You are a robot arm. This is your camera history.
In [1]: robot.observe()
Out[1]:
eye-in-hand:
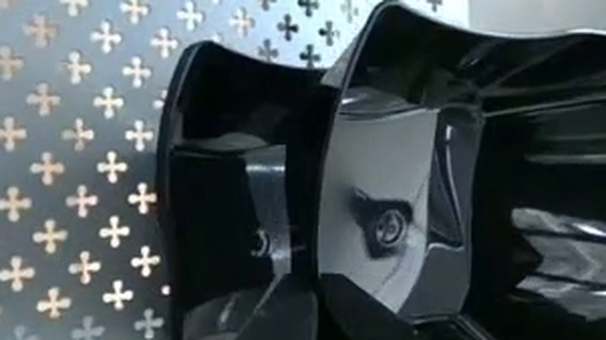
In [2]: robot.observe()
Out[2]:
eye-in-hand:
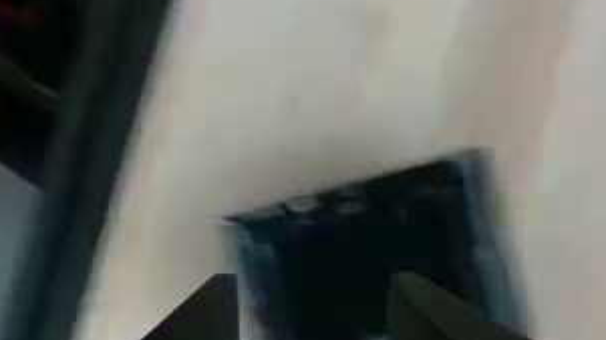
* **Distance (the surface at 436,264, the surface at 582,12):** 7.3 centimetres
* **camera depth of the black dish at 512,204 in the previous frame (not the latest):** 18.3 centimetres
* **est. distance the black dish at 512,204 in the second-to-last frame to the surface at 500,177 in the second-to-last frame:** 0.8 centimetres
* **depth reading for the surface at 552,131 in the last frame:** 16.8 centimetres
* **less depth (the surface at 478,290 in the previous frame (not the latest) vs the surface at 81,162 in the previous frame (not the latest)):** the surface at 81,162 in the previous frame (not the latest)
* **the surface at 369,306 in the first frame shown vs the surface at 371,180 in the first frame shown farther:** the surface at 371,180 in the first frame shown
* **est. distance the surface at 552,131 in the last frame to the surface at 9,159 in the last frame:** 13.7 centimetres
